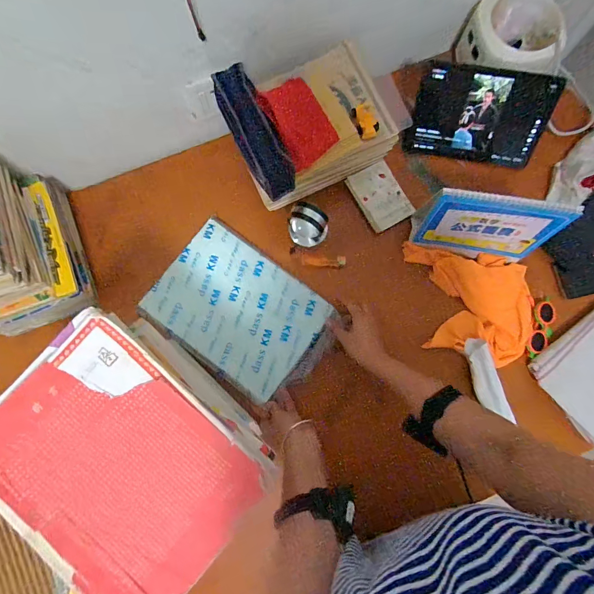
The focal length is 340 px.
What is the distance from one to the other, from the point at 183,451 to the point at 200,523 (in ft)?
0.25

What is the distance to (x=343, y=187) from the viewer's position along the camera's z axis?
0.67m

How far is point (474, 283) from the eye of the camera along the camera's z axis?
620 millimetres

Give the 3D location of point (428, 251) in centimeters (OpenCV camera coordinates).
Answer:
(24.8, -8.5, 63.9)

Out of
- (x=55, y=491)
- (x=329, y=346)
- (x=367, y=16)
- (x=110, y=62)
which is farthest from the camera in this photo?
(x=367, y=16)

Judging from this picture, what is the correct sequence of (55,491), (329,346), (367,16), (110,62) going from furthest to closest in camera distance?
(367,16), (110,62), (329,346), (55,491)

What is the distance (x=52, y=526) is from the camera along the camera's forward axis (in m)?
0.36

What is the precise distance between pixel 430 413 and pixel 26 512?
48.0 cm

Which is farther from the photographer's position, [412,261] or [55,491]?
[412,261]

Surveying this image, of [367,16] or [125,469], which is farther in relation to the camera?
[367,16]

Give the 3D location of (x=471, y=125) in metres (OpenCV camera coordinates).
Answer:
(0.327, -0.320, 0.635)

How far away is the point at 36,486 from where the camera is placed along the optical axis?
36.5 cm

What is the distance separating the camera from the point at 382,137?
59.7 cm

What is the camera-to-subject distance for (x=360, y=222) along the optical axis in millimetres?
661

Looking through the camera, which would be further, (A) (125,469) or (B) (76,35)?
(B) (76,35)

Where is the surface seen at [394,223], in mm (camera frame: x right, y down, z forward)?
(190, -142, 657)

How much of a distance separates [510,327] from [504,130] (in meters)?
0.37

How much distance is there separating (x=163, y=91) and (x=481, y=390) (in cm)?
84.7

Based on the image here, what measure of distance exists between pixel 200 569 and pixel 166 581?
3.5 cm

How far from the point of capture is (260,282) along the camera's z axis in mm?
642

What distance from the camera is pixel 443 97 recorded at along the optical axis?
616 mm

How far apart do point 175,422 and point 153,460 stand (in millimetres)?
46

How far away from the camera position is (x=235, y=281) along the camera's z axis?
0.64 metres
